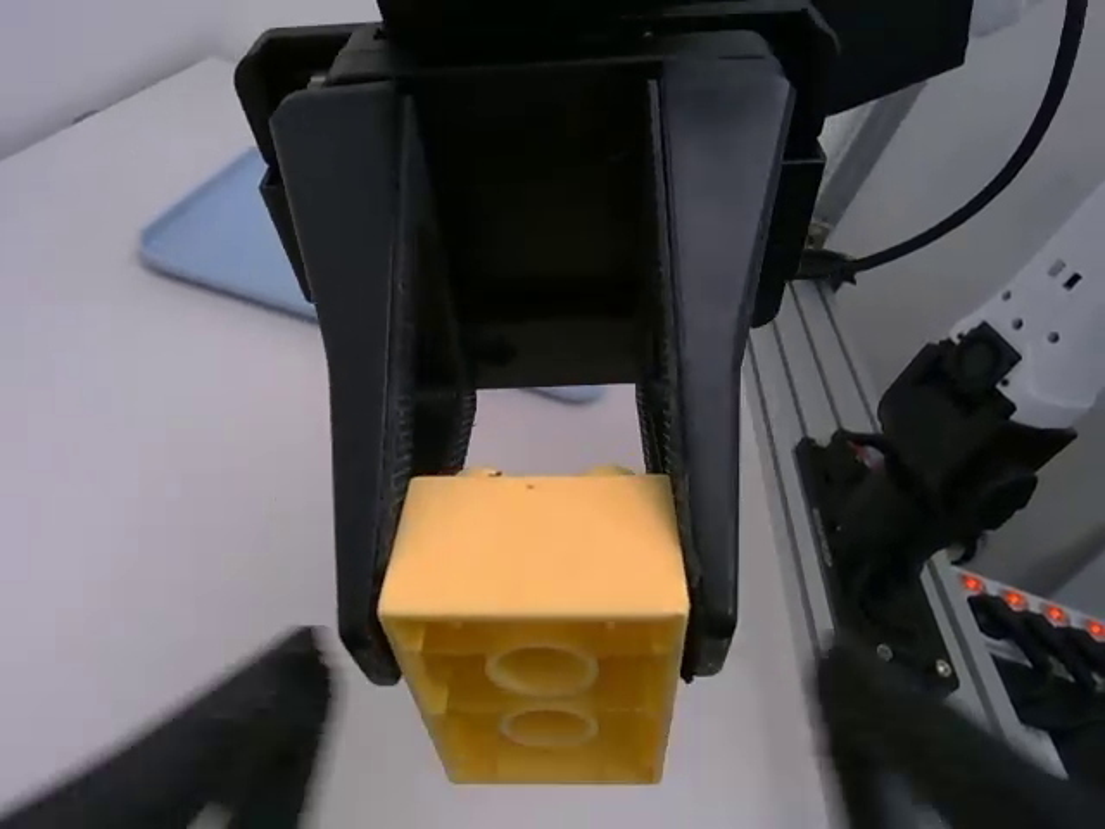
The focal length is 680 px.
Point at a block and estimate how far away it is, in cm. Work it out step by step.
Location: (544, 550)
Endpoints: (382, 626), (686, 626)
Size in the image = 686 - 382 = 304 px
Physical size ≈ 3.0 cm
Depth = focal length × physical size / size in the image = 680 × 3.0 / 304 = 6.7 cm
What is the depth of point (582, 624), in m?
0.066
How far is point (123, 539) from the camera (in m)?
0.347
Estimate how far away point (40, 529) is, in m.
0.337
